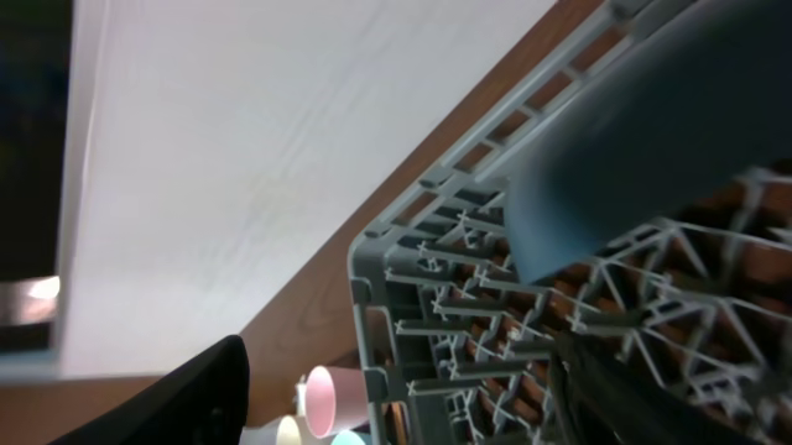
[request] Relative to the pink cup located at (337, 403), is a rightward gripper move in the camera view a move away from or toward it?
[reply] away from
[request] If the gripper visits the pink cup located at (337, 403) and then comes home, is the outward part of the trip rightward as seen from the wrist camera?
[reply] no
